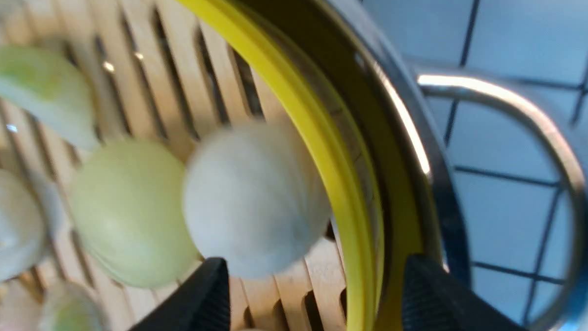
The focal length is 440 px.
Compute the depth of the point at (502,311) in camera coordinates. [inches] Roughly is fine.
7 in
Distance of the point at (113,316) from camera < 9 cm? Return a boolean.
false
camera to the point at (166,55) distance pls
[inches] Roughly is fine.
7 in
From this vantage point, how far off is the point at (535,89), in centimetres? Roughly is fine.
17 cm
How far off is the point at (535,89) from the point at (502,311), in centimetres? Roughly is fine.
9 cm
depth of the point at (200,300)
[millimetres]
92 mm
